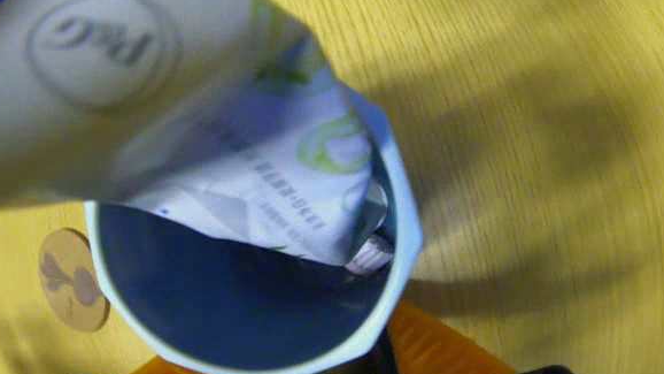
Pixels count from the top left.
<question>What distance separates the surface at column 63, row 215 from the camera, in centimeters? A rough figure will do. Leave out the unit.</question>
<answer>19</answer>
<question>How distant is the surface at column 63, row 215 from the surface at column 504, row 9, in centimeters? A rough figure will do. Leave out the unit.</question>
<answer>29</answer>
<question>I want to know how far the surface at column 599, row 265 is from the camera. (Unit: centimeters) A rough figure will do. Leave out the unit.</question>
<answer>13</answer>
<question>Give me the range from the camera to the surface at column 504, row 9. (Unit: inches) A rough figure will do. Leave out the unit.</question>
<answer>6</answer>
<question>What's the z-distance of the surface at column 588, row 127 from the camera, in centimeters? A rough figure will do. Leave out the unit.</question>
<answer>14</answer>
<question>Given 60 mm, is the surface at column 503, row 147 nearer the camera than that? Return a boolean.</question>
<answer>false</answer>
